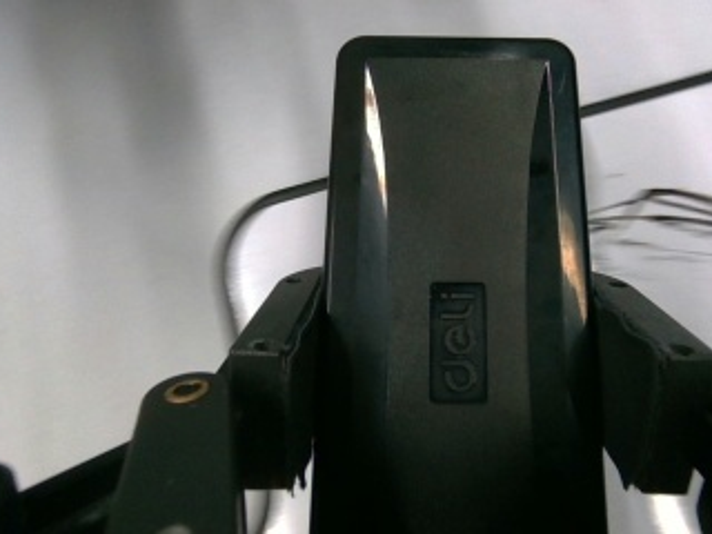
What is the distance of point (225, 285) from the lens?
12.5 cm

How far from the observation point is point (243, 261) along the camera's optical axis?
12.4 cm

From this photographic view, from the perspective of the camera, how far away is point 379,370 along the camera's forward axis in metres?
0.076

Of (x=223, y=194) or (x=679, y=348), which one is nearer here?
(x=679, y=348)

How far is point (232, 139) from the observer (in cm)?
13.4

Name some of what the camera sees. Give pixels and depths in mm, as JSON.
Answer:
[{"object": "black box", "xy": [452, 301], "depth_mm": 77}]

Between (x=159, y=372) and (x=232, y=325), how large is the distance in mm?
21

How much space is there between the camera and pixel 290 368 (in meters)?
0.065

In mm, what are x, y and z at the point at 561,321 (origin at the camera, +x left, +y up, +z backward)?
(-33, -9, -74)

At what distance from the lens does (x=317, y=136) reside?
132 mm

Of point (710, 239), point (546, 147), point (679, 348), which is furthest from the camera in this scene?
point (710, 239)

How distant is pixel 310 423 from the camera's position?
0.075 meters

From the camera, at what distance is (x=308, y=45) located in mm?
139

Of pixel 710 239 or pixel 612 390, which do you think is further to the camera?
pixel 710 239

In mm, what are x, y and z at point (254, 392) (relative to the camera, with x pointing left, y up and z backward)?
(13, -16, -64)

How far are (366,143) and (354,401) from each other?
0.044 meters

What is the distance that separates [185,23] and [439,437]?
5.34 inches

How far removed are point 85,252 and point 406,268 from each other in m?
0.094
